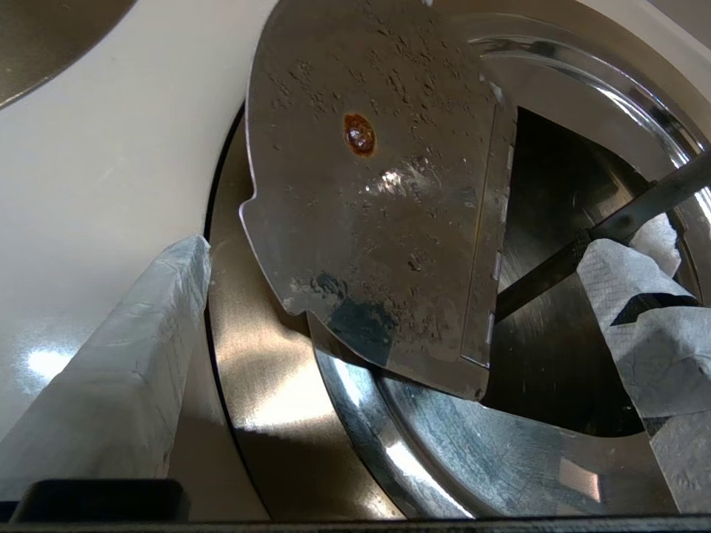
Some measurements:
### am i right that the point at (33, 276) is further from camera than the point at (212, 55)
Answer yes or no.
No

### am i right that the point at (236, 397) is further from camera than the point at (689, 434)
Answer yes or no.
Yes

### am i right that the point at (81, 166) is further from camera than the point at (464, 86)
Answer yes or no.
No

